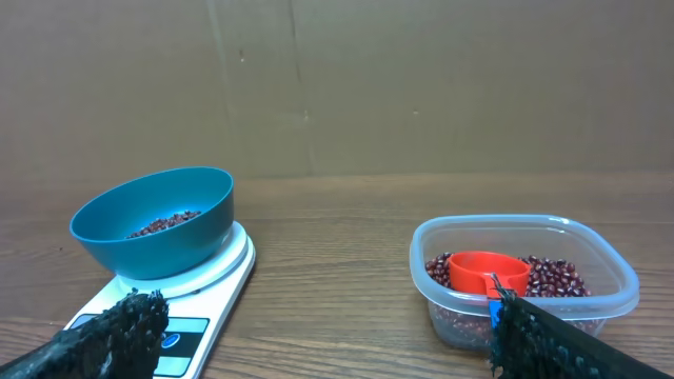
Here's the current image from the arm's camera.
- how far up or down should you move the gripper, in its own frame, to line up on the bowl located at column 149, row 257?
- The gripper's vertical error to the bowl located at column 149, row 257, expressed in its own frame, is 11.9 cm down.
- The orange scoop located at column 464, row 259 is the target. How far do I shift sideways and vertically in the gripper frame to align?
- Move the gripper 11.9 cm right and 11.9 cm down.
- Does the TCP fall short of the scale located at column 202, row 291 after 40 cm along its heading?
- no
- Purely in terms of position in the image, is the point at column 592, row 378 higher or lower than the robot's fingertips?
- In the image, the point at column 592, row 378 appears lower than the robot's fingertips.
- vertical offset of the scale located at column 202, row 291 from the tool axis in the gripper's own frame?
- The gripper's vertical error to the scale located at column 202, row 291, expressed in its own frame, is 16.9 cm down.
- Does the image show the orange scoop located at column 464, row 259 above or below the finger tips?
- In the image, the orange scoop located at column 464, row 259 is above the finger tips.
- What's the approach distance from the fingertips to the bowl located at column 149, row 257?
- Approx. 18.8 cm.
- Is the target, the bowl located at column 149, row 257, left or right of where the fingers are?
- Left, judging by the image.
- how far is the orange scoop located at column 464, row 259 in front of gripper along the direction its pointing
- Looks like 18.8 cm.
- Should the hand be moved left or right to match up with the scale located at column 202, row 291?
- Should be left.
